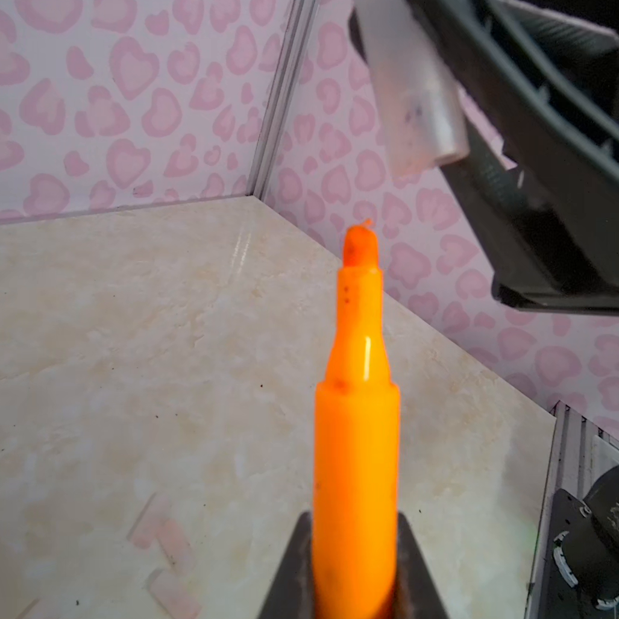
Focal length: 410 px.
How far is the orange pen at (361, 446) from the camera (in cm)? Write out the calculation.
Actual size ≈ 1.4 cm
Endpoints: (315, 445), (398, 447)
Size in the image = √((398 - 315)² + (447 - 445)²) = 83 px
Depth = focal length · actual size / size in the image = 410 · 1.4 / 83 = 6.9 cm
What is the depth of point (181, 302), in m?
0.522
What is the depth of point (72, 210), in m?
0.610
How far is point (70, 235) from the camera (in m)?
0.537
